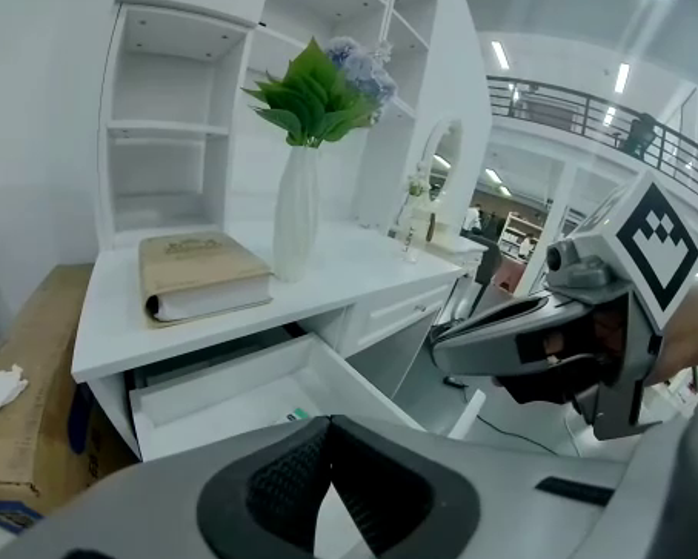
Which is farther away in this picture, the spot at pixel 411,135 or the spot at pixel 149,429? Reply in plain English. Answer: Depth comparison of the spot at pixel 411,135 and the spot at pixel 149,429: the farther is the spot at pixel 411,135.
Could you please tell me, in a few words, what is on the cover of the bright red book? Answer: The book is tan, with faint lettering.
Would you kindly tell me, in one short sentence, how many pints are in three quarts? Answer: There are six pints in three quarts.
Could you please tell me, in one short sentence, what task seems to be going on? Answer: Someone seems to be using hand-held grippers to work around an open desk drawer, perhaps to put something in or take something out.
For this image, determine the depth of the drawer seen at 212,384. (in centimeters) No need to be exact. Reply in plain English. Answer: The drawer seen at 212,384 is at a depth of 31 centimeters.
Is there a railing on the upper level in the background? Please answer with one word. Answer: Yes
